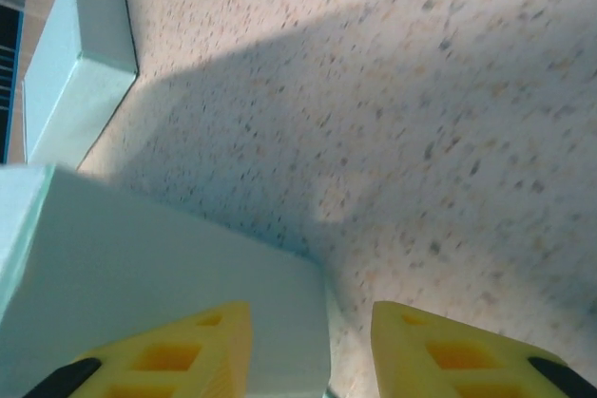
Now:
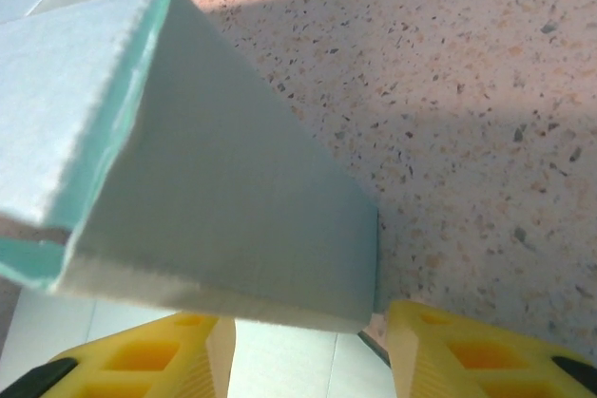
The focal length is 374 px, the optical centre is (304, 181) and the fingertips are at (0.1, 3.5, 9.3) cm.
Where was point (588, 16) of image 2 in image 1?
[476, 29]
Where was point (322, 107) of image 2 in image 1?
[278, 143]
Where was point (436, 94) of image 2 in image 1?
[361, 120]
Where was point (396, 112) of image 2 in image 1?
[333, 141]
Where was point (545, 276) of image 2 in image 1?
[458, 285]
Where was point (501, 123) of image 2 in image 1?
[414, 143]
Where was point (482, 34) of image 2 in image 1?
[392, 57]
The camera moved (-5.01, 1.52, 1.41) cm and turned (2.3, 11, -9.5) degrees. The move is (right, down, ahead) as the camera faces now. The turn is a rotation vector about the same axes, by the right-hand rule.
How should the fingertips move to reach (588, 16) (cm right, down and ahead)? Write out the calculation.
In image 1: (476, 29)
Lens distortion: small
Without the rotation = (476, 29) rotated by (-2.3, -11, 9.5) degrees = (413, 78)
Disparity in x = 413 - 588 = -175 px
Pixels from centre = 413 - 304 = 109 px
Depth = (focal length · move right - pixels from centre · move ahead) / disparity = (374 · (-5.01) - 109 · 1.41) / (-175) = (-1873.74 - 153.69) / (-175) = -2027.43 / (-175) = 11.6 cm
Right of the camera ≈ 9.0 cm
Down from the camera ≈ -5.1 cm
From the fingertips = (right, down, depth) - fingertips = (9.0, -5.1, 11.6) - (0.1, 3.5, 9.3) = (8.9, -8.6, 2.3) cm
Between the fingers? no
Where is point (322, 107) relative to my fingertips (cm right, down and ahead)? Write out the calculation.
In image 1: (278, 143)
Lens distortion: small
Without the rotation = (278, 143) rotated by (-2.3, -11, 9.5) degrees = (210, 147)
Disparity in x = 210 - 322 = -112 px
Pixels from centre = 210 - 304 = -94 px
Depth = (focal length · move right - pixels from centre · move ahead) / disparity = (374 · (-5.01) - (-94) · 1.41) / (-112) = (-1873.74 - (-132.54)) / (-112) = -1741.2 / (-112) = 15.5 cm
Right of the camera = (x - centre x) · depth / focal length = (322 - 304) · 15.5 / 374 = 0.7 cm
Down from the camera = (y - centre y) · depth / focal length = (107 - 181) · 15.5 / 374 = -3.1 cm
From the fingertips = (right, down, depth) - fingertips = (0.7, -3.1, 15.5) - (0.1, 3.5, 9.3) = (0.6, -6.6, 6.2) cm
Between the fingers? no
